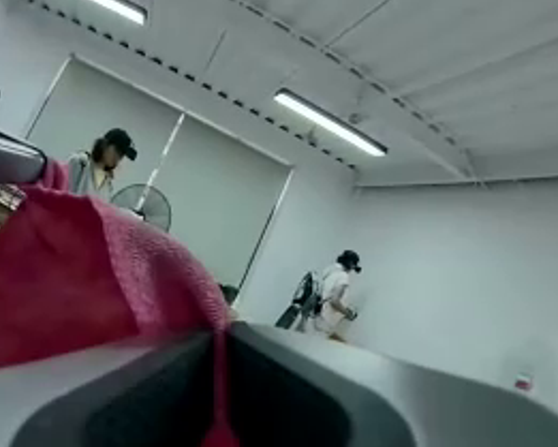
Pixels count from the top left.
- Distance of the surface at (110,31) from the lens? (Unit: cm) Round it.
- Roughly 310 cm from the viewpoint.
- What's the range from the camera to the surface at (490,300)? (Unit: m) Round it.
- It's roughly 2.77 m from the lens.
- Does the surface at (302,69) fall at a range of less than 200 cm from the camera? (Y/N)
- N
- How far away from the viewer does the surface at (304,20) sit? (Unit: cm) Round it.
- Roughly 206 cm from the viewpoint.
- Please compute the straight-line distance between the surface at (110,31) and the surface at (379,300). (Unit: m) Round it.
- Around 4.61 m, point to point.
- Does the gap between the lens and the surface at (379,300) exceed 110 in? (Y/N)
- Y
